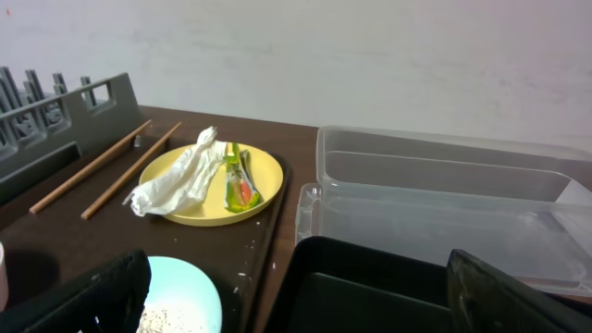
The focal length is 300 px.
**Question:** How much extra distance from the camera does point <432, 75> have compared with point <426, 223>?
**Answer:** 24.7 cm

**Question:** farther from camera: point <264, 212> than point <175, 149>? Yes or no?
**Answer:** No

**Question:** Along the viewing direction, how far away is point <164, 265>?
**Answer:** 24.0 cm

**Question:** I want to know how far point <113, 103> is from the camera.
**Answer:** 49.6 cm

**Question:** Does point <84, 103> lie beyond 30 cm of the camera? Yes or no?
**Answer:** Yes

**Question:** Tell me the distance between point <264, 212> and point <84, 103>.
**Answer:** 31.8 cm

